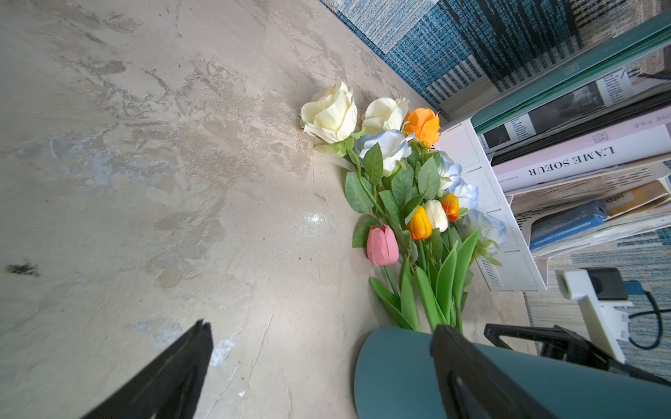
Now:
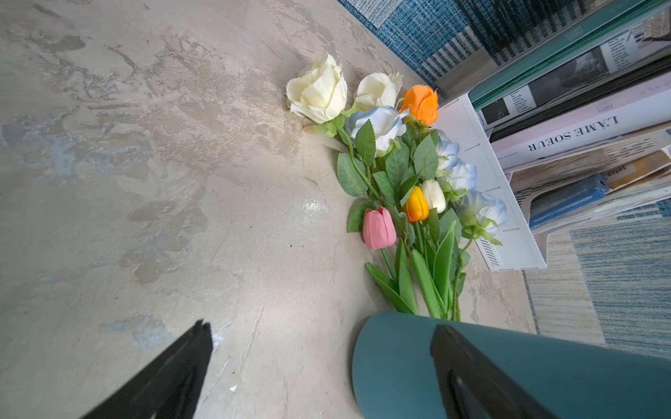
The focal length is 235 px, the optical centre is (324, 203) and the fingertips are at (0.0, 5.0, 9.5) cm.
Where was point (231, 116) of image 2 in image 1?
[249, 135]
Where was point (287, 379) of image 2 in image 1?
[292, 388]
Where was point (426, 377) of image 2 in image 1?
[427, 385]
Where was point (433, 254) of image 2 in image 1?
[436, 271]
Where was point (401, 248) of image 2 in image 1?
[405, 264]
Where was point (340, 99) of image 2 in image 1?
[350, 122]
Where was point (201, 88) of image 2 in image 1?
[224, 108]
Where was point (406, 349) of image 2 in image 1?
[408, 363]
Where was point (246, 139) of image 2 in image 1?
[262, 156]
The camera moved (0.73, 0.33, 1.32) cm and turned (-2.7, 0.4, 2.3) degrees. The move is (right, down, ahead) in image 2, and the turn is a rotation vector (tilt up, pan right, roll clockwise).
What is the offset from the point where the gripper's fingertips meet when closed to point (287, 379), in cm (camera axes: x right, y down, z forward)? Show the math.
In image 1: (292, 388)
Lens distortion: small, but non-square pixels can throw off triangulation
Estimated depth ≈ 18.8 cm
Right of the camera ≈ -3.0 cm
Down from the camera ≈ 13.2 cm
Offset = (right, down, depth) - fingertips = (-3.0, 13.2, 18.8) - (0.0, 5.0, 9.5) = (-3.0, 8.2, 9.3) cm
Would the fingertips close on that exact spot? no
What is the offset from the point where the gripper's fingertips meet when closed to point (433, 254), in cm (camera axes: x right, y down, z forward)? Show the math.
In image 1: (436, 271)
Lens distortion: small
Without the rotation = (436, 271) rotated by (2.7, -0.4, -2.3) degrees = (435, 255)
Disparity in x = 435 - 433 = 2 px, too small to triangulate
Estimated depth ≈ 30.7 cm
Right of the camera ≈ 14.3 cm
Down from the camera ≈ 6.2 cm
Offset = (right, down, depth) - fingertips = (14.3, 6.2, 30.7) - (0.0, 5.0, 9.5) = (14.3, 1.2, 21.2) cm
Would the fingertips close on that exact spot? no
